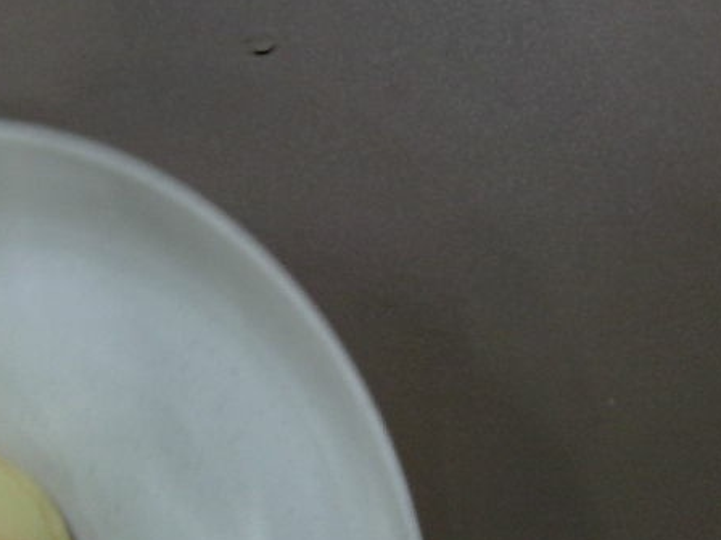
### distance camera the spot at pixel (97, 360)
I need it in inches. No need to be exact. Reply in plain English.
The spot at pixel (97, 360) lies at roughly 6 in from the camera.

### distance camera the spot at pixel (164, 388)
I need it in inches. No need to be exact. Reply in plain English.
The spot at pixel (164, 388) lies at roughly 6 in from the camera.

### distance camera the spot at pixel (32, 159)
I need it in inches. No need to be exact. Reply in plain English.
The spot at pixel (32, 159) lies at roughly 6 in from the camera.

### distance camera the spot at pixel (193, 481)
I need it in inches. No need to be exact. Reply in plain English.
The spot at pixel (193, 481) lies at roughly 6 in from the camera.

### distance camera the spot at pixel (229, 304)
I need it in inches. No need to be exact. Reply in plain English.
The spot at pixel (229, 304) lies at roughly 6 in from the camera.

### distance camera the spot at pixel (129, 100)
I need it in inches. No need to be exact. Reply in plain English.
The spot at pixel (129, 100) lies at roughly 7 in from the camera.

